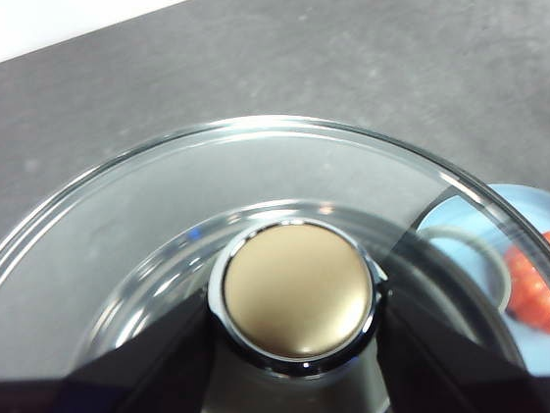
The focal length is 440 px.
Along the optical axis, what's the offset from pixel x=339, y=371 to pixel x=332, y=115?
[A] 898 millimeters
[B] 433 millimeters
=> [B]
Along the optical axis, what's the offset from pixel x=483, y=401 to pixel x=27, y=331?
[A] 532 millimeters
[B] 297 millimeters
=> [B]
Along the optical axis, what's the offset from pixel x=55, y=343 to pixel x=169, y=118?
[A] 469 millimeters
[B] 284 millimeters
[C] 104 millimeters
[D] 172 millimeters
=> [D]
